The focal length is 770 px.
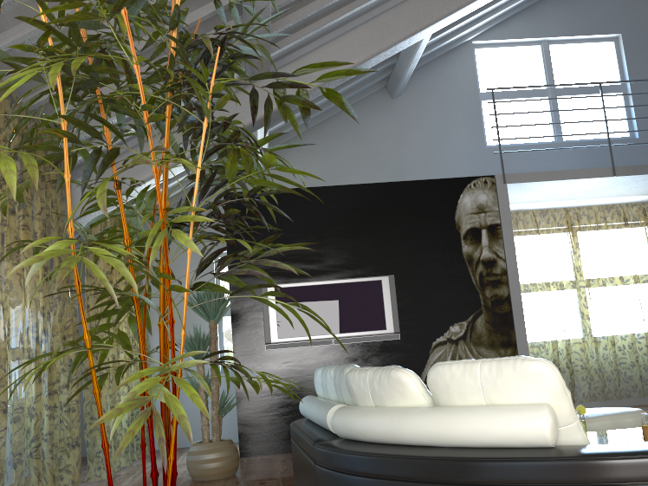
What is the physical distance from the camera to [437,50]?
9906 millimetres

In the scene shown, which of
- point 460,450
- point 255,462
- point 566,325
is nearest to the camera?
point 460,450

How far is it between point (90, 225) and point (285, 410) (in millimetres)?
5372

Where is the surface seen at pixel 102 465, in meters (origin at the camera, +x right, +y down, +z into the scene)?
(-4.48, 4.50, 15.65)

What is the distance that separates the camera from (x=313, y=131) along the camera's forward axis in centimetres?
972

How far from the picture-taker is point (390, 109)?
9846 mm

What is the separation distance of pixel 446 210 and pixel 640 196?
9.79ft

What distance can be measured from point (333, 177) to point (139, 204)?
7364mm

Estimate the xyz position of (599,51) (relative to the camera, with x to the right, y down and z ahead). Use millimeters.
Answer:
(3722, -2591, 10347)

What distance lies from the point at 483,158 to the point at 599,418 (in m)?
5.45

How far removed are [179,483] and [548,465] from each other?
4382mm

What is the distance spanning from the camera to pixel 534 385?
7.61 feet

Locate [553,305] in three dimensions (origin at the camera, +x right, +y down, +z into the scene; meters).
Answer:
(4.34, 1.18, 14.63)

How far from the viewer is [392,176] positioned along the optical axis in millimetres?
9706

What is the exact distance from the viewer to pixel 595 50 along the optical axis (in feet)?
33.9

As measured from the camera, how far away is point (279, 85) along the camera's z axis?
78.3 inches

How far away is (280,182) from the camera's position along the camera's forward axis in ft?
31.4

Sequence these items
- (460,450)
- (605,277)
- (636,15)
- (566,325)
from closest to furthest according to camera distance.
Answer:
1. (460,450)
2. (636,15)
3. (605,277)
4. (566,325)

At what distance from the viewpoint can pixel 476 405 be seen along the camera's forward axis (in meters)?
2.42

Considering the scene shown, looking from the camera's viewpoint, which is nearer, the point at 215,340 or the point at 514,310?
the point at 215,340

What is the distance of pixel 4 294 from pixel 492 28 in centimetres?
755

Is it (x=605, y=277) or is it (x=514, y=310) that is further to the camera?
(x=605, y=277)
